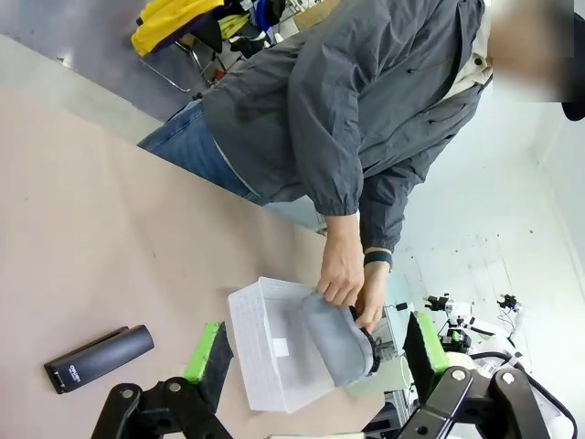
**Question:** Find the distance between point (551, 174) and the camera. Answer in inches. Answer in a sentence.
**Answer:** Point (551, 174) sits 113.1 inches from the camera.

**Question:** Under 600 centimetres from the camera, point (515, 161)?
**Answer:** Yes

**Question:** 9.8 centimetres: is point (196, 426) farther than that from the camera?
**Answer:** No

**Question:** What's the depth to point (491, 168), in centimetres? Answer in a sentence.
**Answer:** Point (491, 168) has a depth from the camera of 333.9 centimetres.

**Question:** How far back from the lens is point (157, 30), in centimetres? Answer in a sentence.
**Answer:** From where the picture was taken, point (157, 30) is about 145.9 centimetres away.

